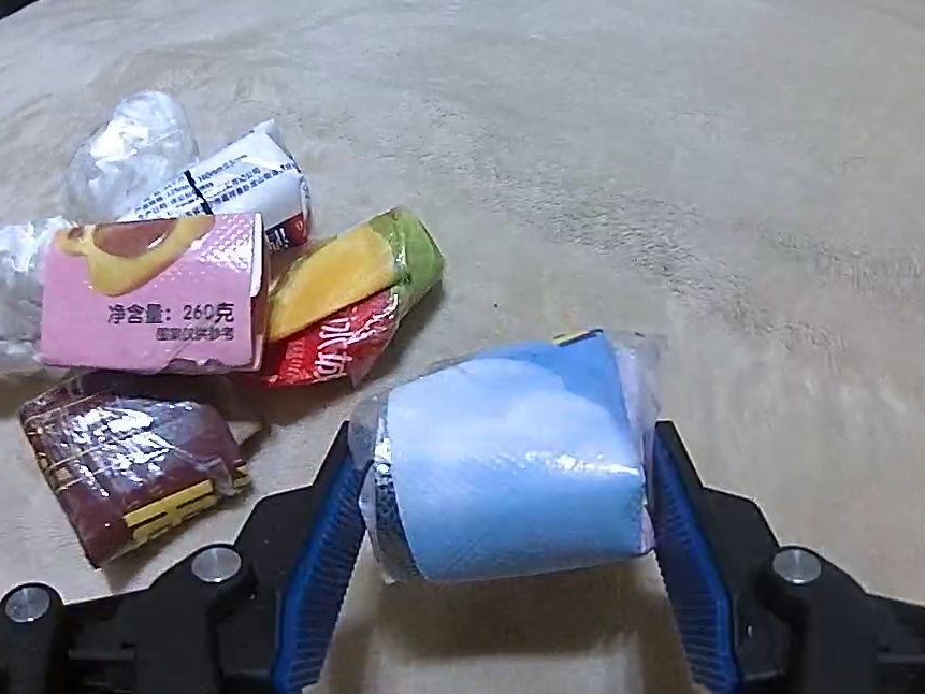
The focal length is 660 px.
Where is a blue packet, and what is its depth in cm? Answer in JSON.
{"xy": [516, 465], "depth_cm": 9.3}
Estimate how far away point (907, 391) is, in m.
0.17
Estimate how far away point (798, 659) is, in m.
0.06
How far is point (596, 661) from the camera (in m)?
0.13
